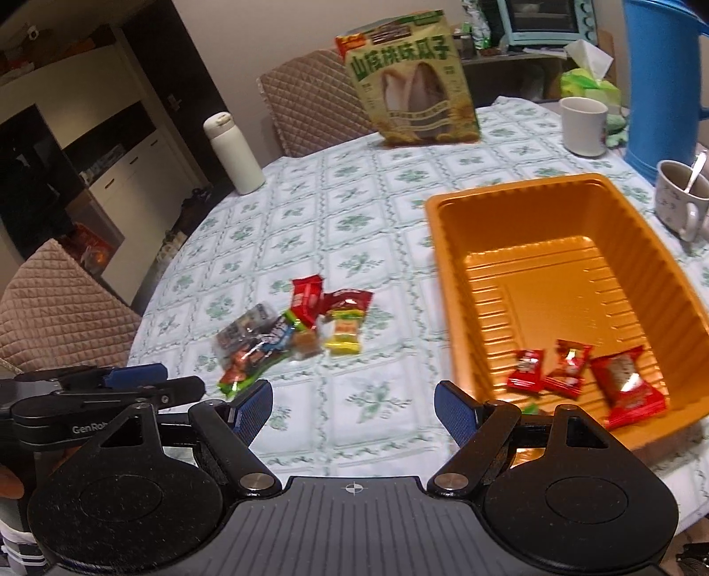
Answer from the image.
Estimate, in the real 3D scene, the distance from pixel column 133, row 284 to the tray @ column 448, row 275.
Just about 234.2 centimeters.
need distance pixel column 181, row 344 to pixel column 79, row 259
I get 207.0 centimeters.
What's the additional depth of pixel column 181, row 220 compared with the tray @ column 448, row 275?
227.3 centimeters farther.
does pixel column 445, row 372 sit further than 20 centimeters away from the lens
yes
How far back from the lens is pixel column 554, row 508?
The depth is 4.3 centimeters.
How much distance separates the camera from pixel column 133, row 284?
Depth: 194.4 centimeters.
